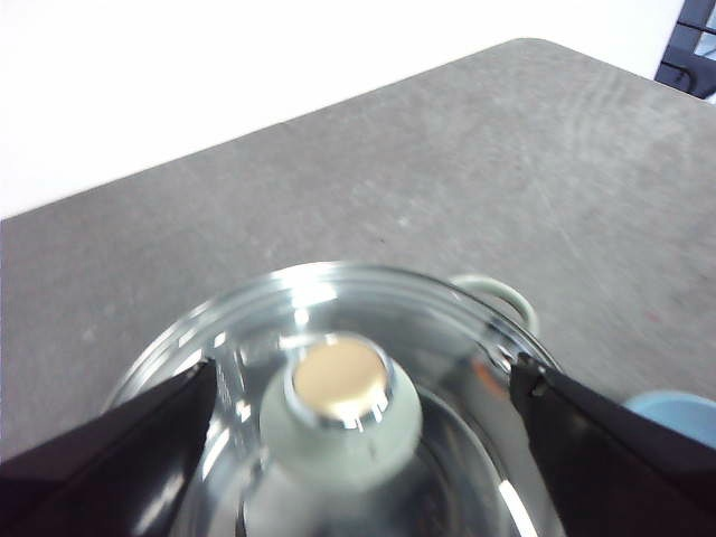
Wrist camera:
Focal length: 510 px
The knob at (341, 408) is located 0.072 m from the end effector's fingertips.
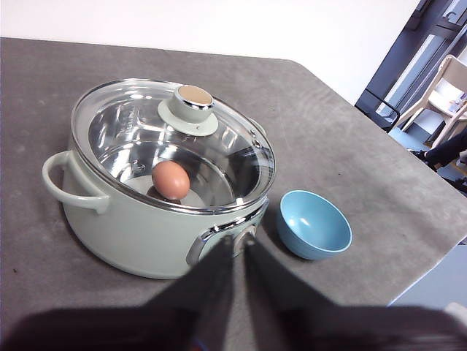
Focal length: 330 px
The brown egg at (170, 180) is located 0.287 m from the end effector's fingertips.
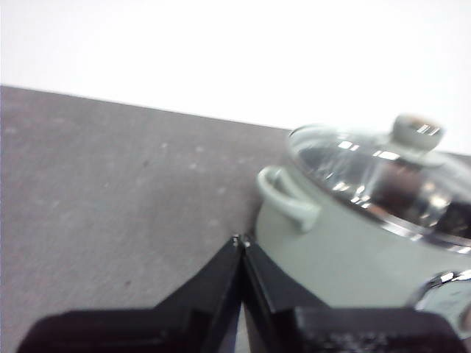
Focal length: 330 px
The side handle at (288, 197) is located 0.180 m from the end effector's fingertips.
